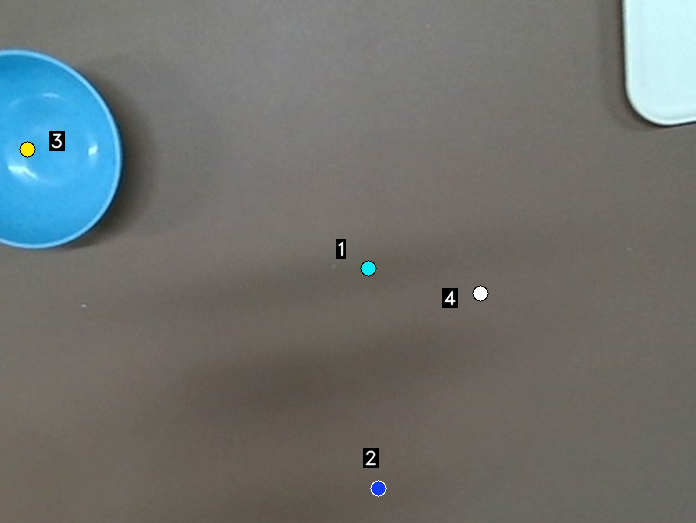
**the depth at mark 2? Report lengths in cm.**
About 55.6 cm

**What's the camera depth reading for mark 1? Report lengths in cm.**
About 51.8 cm

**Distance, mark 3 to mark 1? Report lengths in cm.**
About 27.7 cm

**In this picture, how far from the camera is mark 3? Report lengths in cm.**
About 47.6 cm

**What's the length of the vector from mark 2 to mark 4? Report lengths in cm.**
About 19.2 cm

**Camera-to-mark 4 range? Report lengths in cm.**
About 52.7 cm

